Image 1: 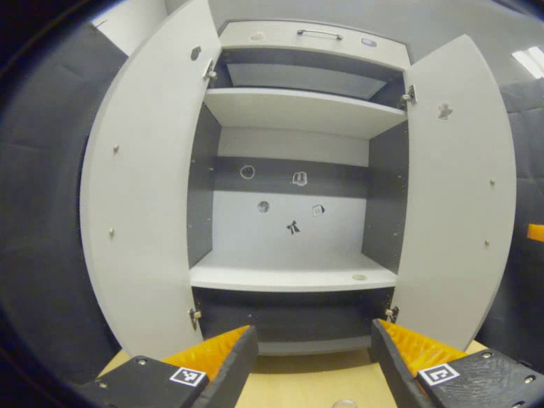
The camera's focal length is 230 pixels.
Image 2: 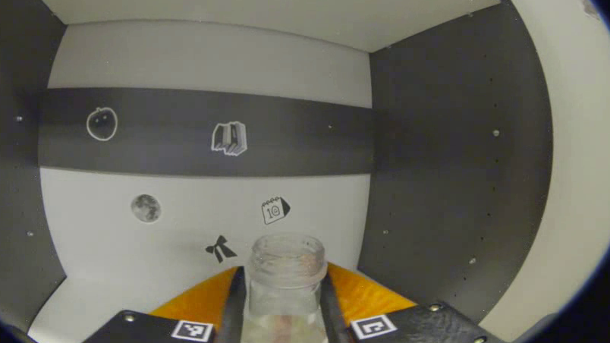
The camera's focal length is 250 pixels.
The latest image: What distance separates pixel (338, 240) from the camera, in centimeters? 39.1 centimetres.
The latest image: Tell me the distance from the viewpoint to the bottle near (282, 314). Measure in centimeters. Close to 11.4 centimetres.
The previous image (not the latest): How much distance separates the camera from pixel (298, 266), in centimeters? Roughly 57.2 centimetres.
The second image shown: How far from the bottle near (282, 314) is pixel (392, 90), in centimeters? Best guess: 35.4 centimetres.
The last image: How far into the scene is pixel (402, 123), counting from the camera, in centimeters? Roughly 33.0 centimetres.
